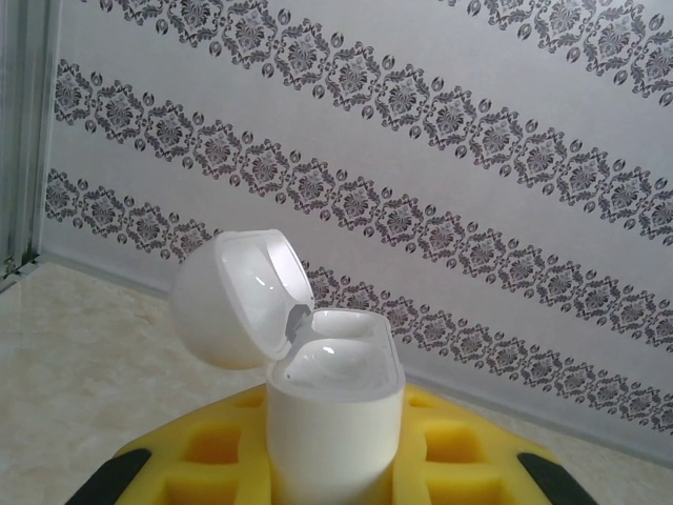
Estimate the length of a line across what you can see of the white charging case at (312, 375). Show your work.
Physical size ~ 4.8 cm
Edge pixels: (223, 233), (380, 484)
Size in the image = sqrt((380 - 223)**2 + (484 - 233)**2) = 296 px
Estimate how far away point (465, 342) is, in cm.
60.1
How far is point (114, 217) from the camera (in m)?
0.539
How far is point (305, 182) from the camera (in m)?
0.510
